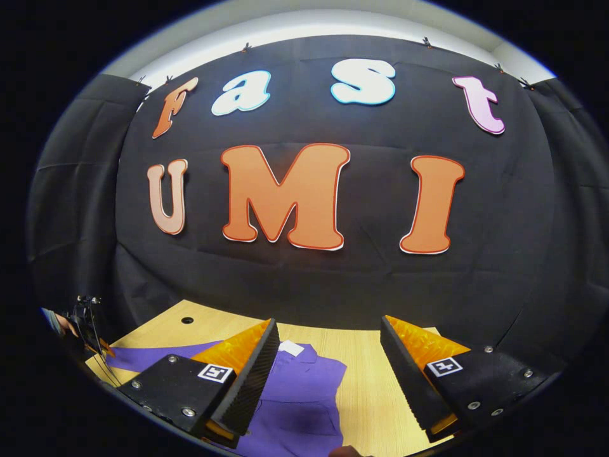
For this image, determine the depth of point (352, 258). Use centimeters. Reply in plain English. Point (352, 258) sits 52.7 cm from the camera.
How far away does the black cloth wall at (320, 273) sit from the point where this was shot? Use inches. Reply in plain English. In this image, the depth of the black cloth wall at (320, 273) is roughly 22.1 in.
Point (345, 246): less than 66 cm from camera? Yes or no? yes
